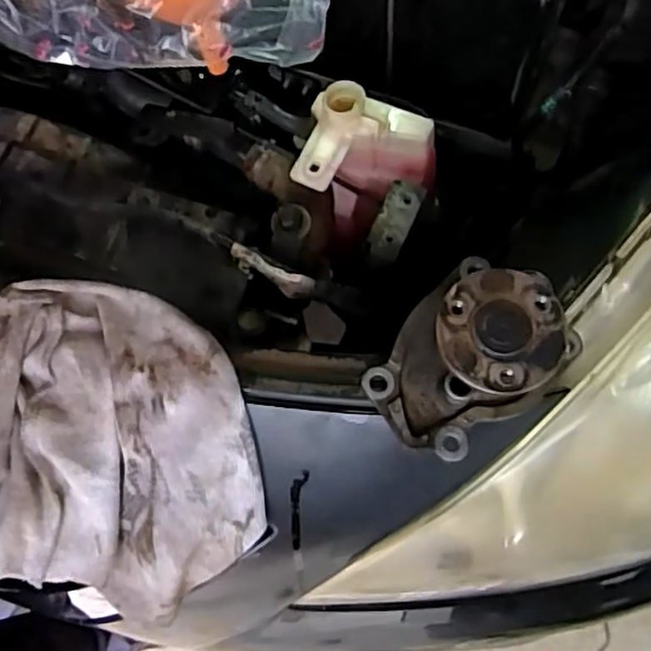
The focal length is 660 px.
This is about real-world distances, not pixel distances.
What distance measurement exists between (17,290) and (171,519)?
0.499 ft

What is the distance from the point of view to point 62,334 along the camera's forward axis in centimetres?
37.0

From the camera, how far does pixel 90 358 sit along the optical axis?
35.9 centimetres

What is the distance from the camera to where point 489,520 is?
47.1 cm

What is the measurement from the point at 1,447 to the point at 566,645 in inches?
41.01

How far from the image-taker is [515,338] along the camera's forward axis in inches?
11.40

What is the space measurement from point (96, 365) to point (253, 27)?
0.204m

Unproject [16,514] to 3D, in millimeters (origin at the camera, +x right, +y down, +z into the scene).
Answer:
(-165, 101, 352)

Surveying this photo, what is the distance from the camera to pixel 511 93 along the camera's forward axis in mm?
575

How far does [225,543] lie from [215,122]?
0.298 meters

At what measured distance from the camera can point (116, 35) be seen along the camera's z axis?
1.166 ft

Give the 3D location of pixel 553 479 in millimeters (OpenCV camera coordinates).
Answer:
(157, 106, 453)

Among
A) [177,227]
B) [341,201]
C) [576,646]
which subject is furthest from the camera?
[576,646]

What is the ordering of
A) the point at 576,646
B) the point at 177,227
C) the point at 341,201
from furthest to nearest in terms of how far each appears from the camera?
1. the point at 576,646
2. the point at 341,201
3. the point at 177,227

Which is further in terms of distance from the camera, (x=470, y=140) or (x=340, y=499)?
(x=470, y=140)

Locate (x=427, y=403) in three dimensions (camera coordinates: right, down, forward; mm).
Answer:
(52, 40, 335)

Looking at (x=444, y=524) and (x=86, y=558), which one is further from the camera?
(x=444, y=524)

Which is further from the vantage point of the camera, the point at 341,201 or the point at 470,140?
the point at 470,140

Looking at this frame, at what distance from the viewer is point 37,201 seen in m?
0.526

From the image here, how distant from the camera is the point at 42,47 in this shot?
14.42 inches

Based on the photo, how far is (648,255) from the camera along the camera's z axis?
0.362 metres

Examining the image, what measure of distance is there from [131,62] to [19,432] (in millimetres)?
211

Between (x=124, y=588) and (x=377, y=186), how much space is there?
1.129ft
